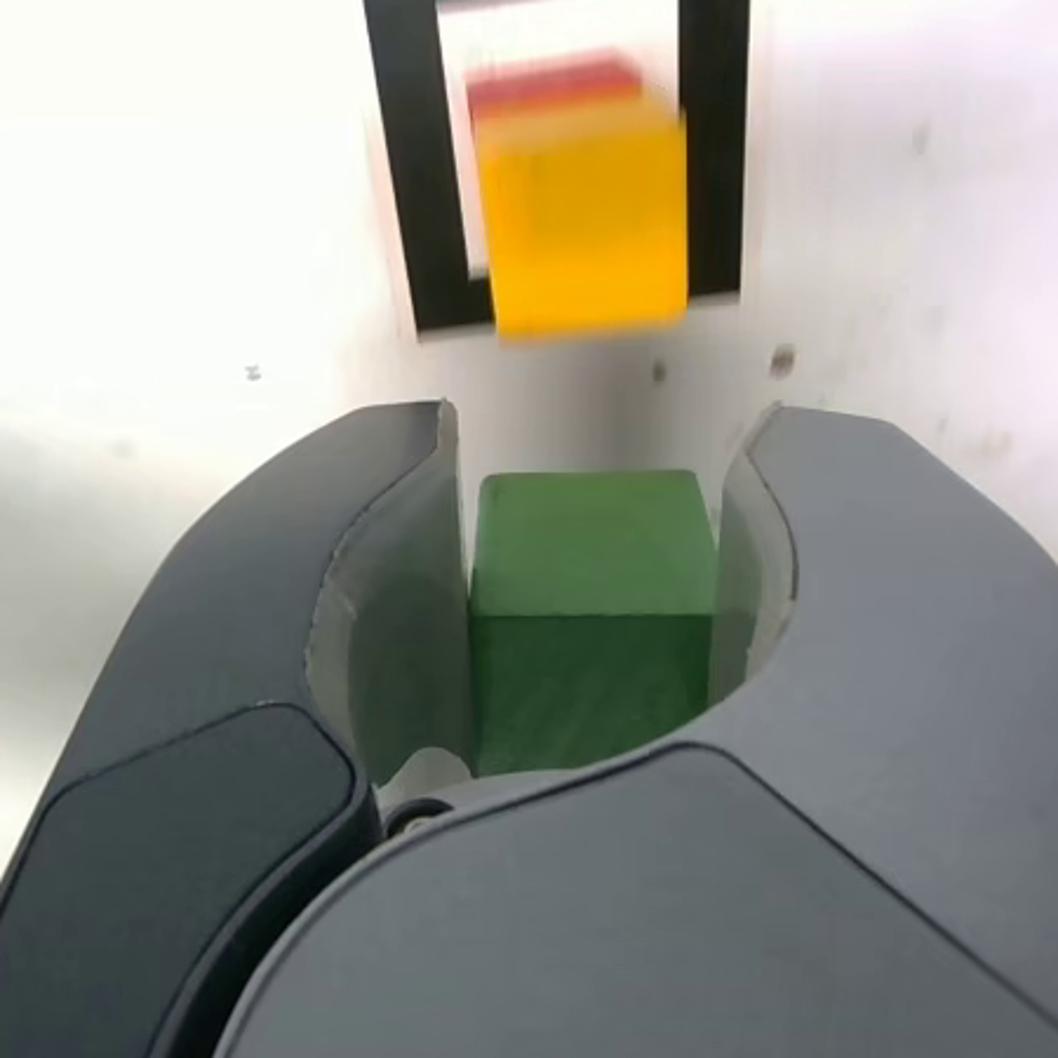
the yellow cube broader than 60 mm No.
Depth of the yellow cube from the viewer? About 181 mm.
